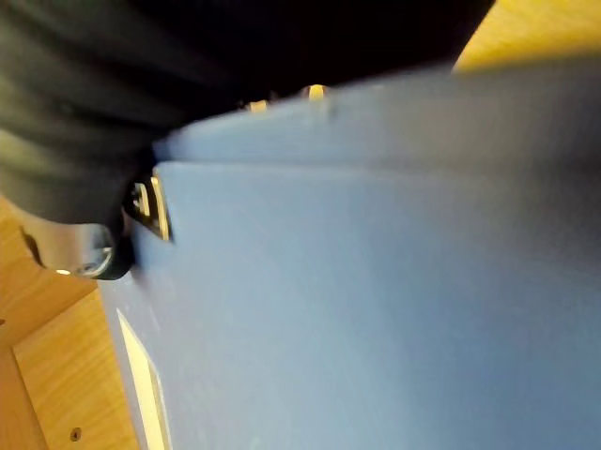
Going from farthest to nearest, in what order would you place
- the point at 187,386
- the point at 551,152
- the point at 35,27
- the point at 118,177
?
the point at 187,386
the point at 118,177
the point at 35,27
the point at 551,152

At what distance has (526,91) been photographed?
0.066ft

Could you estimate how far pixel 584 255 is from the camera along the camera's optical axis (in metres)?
0.021

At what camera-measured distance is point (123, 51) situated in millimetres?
50

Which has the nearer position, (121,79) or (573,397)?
(573,397)

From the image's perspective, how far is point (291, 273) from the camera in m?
0.045

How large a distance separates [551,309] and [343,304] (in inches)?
0.84

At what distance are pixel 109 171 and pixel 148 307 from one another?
2.60 inches

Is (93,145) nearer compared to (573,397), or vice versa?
(573,397)

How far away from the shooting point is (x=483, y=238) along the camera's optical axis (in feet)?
0.084

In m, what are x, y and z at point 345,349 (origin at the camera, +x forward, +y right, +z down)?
(0.040, 0.007, 0.016)

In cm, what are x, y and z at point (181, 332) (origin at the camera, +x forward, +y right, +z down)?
(9.2, -3.7, 3.2)

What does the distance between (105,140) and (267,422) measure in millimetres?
74

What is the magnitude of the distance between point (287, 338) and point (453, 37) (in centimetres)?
8.3

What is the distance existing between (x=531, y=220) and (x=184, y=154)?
6.1 cm

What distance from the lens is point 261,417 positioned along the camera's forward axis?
0.215 feet

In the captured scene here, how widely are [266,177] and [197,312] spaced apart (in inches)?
2.01

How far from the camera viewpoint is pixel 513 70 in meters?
0.020

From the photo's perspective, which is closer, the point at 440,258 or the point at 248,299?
the point at 440,258

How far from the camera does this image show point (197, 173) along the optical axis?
5.9 centimetres

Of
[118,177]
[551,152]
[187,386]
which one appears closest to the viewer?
[551,152]

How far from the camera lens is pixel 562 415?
0.023m

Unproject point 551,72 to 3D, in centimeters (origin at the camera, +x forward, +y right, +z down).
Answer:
(1.8, 1.8, -1.1)
